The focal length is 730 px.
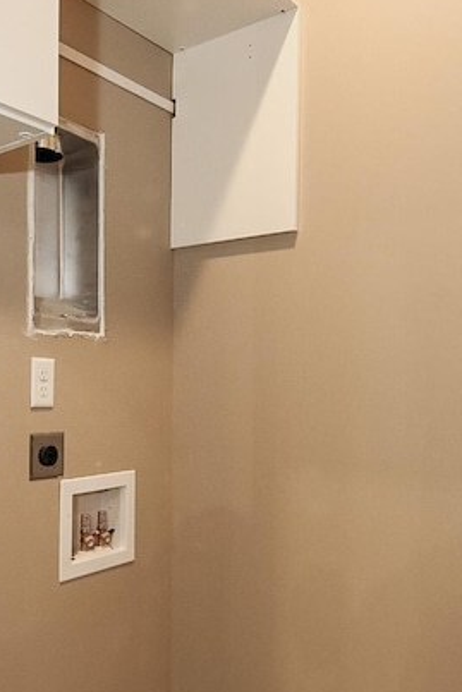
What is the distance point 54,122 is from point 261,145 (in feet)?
3.31

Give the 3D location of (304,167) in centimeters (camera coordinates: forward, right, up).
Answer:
(215, 19, 49)

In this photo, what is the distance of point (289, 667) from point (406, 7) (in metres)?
1.80

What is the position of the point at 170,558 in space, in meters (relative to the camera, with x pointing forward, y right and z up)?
(2.35, -0.20, -0.70)

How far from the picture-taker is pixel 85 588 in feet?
6.53

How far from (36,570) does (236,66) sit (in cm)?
158

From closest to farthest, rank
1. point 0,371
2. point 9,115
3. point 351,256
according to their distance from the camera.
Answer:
point 9,115 → point 0,371 → point 351,256

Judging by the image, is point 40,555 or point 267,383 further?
point 267,383

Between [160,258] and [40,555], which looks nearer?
[40,555]

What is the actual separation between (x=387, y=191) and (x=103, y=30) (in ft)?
3.04

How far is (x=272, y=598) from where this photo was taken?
2150 millimetres

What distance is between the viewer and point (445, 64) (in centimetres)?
195

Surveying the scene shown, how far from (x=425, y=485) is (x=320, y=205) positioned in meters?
0.80

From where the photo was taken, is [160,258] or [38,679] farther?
[160,258]

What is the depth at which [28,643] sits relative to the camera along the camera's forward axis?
180 centimetres

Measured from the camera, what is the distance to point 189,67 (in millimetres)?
2369

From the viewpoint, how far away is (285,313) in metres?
2.17

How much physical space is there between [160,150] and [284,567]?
1326 millimetres

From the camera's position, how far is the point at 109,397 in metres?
2.10

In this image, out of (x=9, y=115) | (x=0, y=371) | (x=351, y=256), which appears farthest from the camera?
(x=351, y=256)

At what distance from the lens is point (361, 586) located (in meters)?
2.00

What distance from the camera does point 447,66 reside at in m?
1.95

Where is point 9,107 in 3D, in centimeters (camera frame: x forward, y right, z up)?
(122, -38, 40)
